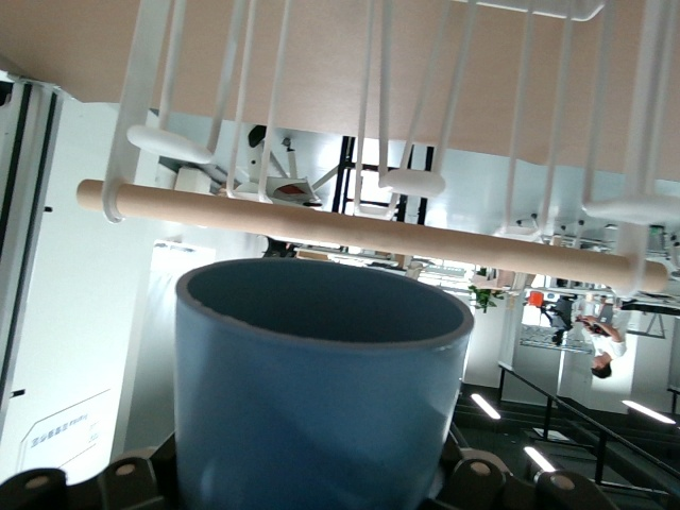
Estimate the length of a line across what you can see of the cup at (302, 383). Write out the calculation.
True size ≈ 6.2 cm
Endpoints: (174, 383), (460, 383)
Size in the image = 460 - 174 = 286 px
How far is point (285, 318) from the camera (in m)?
0.133
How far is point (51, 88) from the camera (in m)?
0.540
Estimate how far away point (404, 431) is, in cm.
7.9
